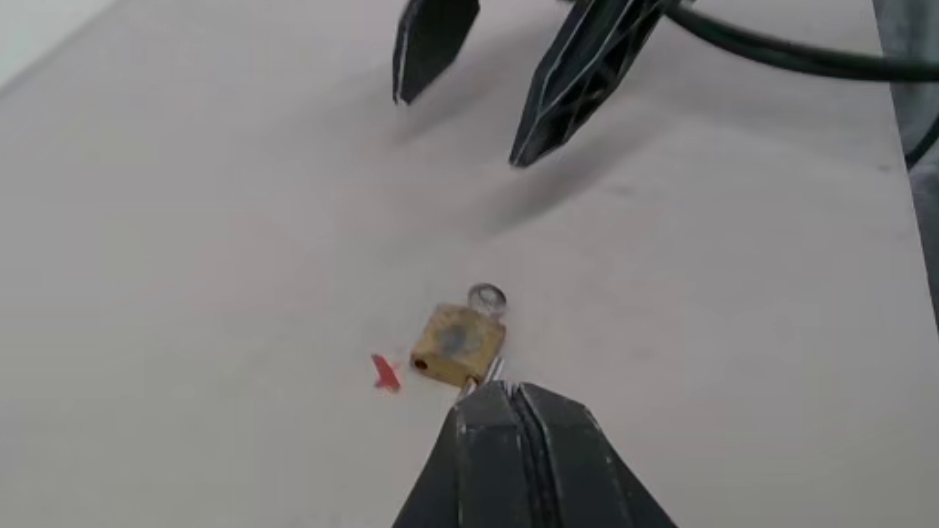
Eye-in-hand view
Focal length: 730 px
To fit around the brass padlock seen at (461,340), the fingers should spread 2.3 cm.
